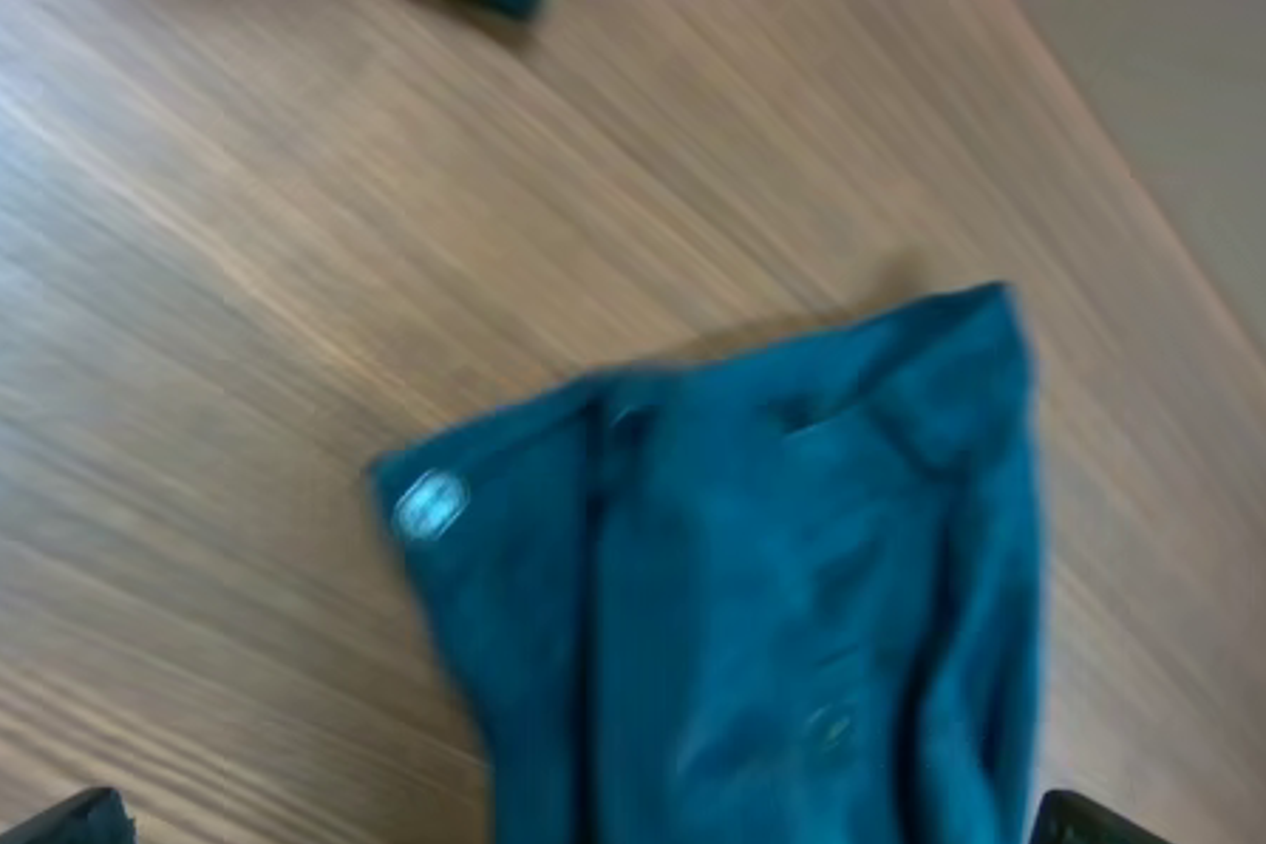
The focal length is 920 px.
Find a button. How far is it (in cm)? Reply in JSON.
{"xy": [431, 502], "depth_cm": 31.3}
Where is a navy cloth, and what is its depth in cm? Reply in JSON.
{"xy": [822, 715], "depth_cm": 37.2}
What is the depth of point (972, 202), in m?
0.46
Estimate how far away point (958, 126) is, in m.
0.46
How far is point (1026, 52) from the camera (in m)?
0.48
